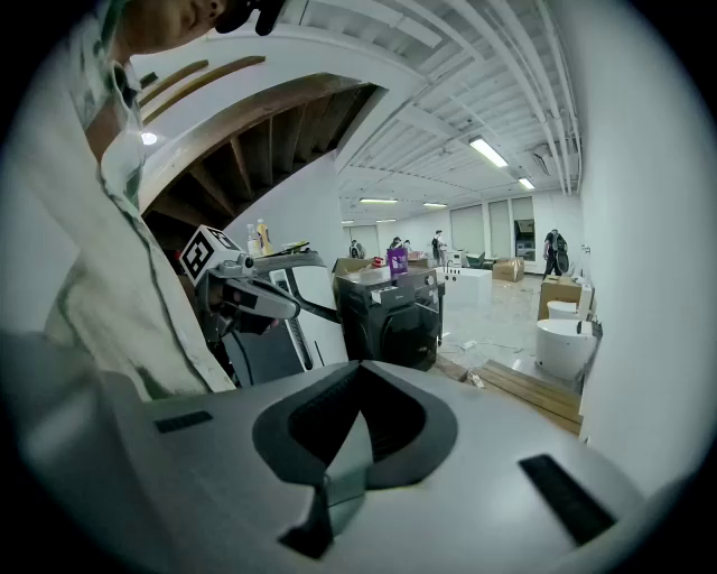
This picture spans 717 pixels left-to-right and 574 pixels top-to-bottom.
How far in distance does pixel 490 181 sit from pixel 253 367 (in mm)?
5912

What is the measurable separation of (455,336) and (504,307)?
5.240 ft

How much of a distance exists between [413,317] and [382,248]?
5.194m

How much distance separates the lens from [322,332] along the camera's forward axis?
37.21 inches

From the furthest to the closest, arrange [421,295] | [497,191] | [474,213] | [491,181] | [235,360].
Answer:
[474,213]
[497,191]
[491,181]
[421,295]
[235,360]

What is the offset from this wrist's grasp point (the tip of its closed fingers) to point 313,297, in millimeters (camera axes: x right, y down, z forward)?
(-266, 34, 807)

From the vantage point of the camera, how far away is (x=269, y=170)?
1.412 m

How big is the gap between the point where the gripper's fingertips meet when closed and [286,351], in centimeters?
85.6

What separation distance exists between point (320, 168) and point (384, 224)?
400.1cm

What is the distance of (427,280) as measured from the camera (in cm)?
114.5

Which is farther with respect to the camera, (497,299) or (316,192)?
(497,299)

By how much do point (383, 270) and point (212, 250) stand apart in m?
1.292

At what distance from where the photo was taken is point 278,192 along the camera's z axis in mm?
1876

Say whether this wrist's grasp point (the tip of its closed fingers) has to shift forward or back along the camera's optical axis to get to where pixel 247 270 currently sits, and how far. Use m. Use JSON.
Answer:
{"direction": "forward", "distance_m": 0.119}

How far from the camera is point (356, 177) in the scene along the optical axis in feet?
11.763

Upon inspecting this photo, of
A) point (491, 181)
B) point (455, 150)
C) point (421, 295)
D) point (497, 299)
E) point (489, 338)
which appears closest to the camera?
point (421, 295)

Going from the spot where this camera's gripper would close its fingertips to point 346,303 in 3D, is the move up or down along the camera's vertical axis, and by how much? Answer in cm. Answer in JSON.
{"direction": "down", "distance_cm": 11.0}

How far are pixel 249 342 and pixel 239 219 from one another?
1.679 m

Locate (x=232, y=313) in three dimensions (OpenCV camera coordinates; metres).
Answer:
(-0.179, 0.043, 0.198)

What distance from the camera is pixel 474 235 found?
196.44 inches

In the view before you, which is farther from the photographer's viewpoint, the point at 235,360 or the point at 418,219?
the point at 418,219

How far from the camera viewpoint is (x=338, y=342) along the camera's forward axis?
1.071 meters

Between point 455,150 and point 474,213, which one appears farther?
point 474,213

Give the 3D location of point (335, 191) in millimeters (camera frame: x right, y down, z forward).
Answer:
(-400, -1365, 2337)

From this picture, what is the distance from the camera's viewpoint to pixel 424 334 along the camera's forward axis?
1.168 meters

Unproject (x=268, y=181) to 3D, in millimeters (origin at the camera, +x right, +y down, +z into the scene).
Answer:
(-1074, -1155, 1615)

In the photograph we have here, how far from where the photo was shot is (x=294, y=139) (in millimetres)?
1199
